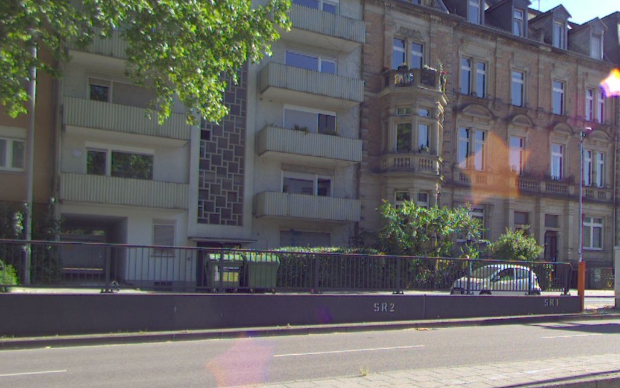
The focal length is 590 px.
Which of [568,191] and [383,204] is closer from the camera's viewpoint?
[383,204]

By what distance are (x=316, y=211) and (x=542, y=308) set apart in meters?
12.5

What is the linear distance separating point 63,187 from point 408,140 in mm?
18895

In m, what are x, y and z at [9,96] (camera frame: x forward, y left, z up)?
(20.65, 9.32, 2.86)

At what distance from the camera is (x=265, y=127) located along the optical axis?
89.0 ft

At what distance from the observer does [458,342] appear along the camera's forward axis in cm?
1049

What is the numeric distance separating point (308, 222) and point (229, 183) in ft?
13.7

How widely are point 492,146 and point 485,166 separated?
1.40 metres

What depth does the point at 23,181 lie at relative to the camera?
81.3ft

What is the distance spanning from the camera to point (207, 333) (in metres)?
13.0

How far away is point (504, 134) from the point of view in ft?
111

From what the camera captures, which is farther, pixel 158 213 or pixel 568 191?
pixel 568 191

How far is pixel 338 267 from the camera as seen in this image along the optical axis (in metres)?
25.6

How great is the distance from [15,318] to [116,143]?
14655mm

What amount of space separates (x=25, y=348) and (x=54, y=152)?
15563 millimetres

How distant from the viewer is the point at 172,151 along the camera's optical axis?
88.3 ft

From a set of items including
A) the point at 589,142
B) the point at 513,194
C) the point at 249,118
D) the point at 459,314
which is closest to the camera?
the point at 459,314

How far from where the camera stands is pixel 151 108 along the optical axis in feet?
83.3

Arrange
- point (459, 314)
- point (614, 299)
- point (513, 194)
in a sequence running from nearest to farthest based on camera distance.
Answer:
point (459, 314)
point (614, 299)
point (513, 194)

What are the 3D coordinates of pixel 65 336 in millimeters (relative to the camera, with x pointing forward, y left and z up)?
(12032, 4652, -2662)

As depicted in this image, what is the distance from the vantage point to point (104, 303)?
507 inches

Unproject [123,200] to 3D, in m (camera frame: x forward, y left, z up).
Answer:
(24.68, 7.19, -0.32)

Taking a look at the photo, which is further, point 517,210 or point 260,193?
point 517,210
